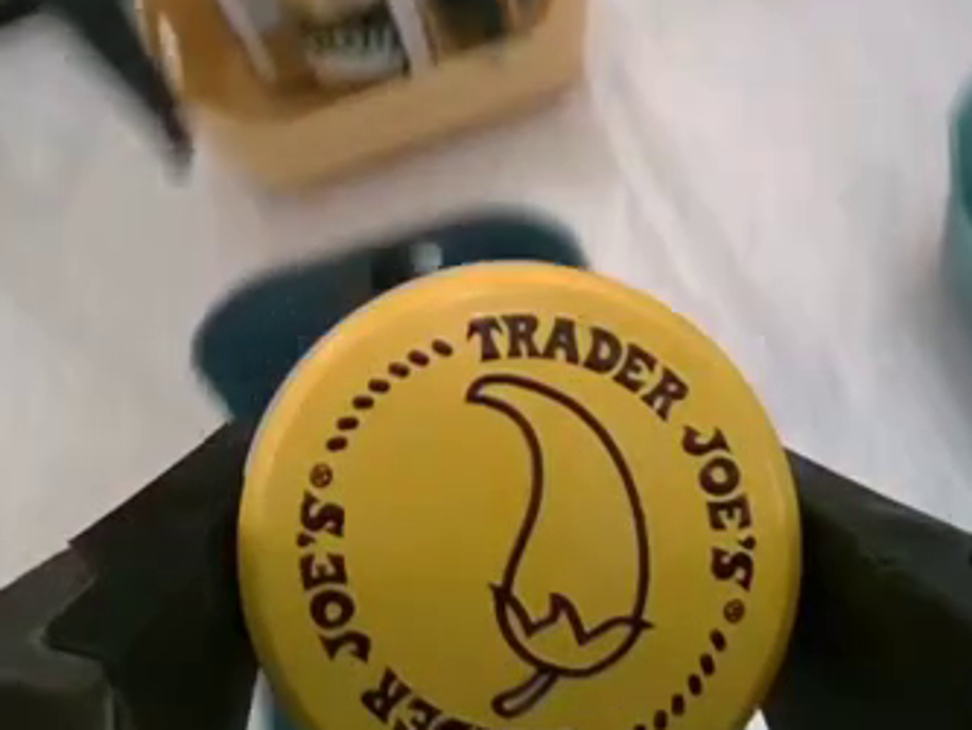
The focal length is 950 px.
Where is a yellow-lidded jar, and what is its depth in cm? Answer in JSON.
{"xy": [518, 532], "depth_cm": 7.9}
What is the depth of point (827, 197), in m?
0.411
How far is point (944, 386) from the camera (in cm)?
35.7
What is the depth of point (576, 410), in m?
0.081
